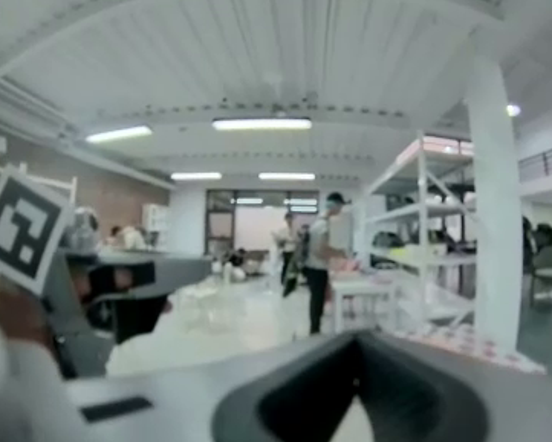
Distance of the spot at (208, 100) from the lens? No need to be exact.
Approx. 10 ft.
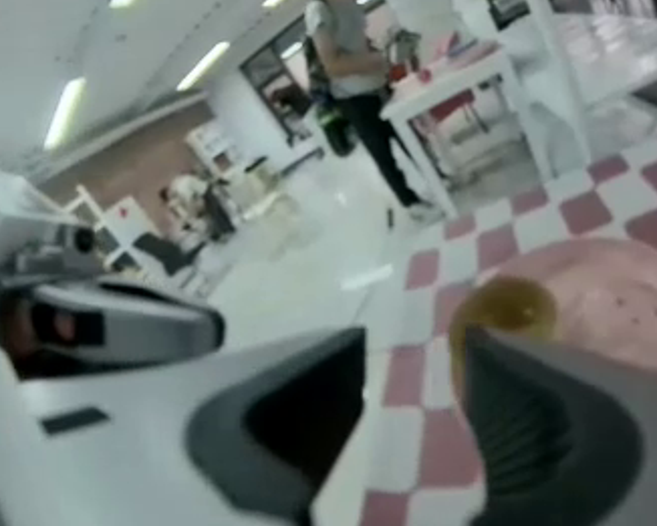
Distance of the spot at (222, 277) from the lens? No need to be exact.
Approx. 12 ft.
